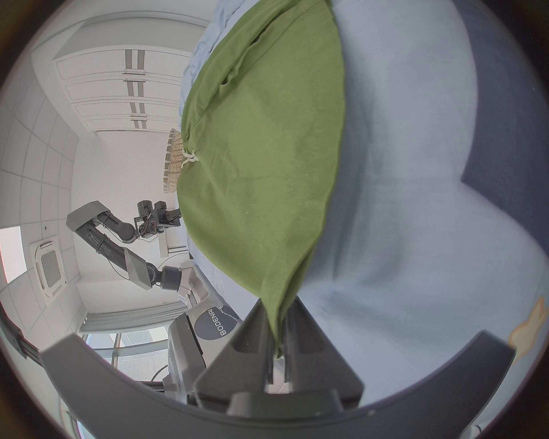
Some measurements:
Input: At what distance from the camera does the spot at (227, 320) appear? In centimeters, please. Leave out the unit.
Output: 20.6
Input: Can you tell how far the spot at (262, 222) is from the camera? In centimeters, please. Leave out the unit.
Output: 12.2
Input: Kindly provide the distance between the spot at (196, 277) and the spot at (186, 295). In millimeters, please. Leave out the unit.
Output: 81
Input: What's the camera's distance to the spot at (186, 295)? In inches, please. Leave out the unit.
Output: 15.5
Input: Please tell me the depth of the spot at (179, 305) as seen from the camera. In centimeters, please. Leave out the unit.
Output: 280.7
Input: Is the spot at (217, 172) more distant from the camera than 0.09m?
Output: yes
